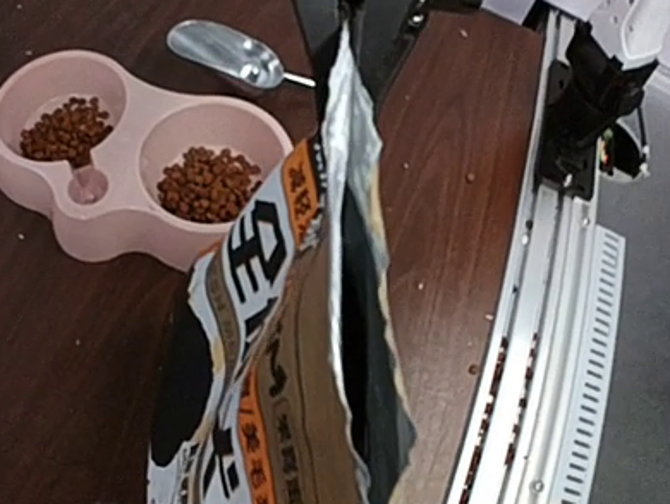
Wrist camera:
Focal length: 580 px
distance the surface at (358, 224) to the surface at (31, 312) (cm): 37.7
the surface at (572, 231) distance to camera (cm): 55.9
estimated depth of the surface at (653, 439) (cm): 47.5
